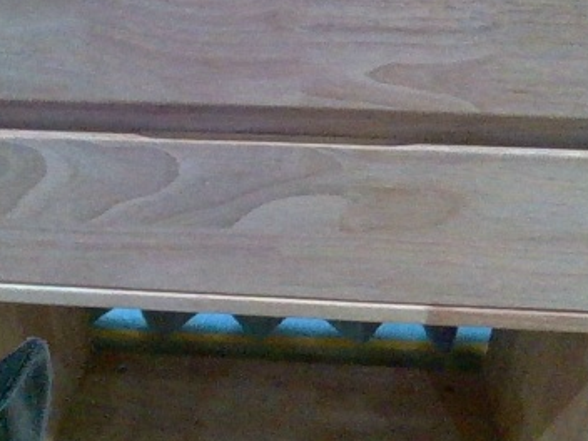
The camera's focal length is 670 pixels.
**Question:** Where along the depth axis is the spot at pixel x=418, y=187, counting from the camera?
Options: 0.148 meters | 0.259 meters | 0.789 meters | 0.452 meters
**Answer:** 0.452 meters

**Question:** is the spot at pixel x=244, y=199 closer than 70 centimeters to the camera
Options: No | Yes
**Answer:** Yes

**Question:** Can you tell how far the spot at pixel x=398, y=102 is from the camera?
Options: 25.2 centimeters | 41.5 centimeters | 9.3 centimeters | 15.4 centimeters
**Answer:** 41.5 centimeters

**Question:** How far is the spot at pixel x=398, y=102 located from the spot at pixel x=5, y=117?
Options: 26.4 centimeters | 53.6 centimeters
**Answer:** 26.4 centimeters

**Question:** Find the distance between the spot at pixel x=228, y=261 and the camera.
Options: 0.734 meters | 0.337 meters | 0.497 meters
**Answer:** 0.497 meters

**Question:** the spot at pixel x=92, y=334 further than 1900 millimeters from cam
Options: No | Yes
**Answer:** No

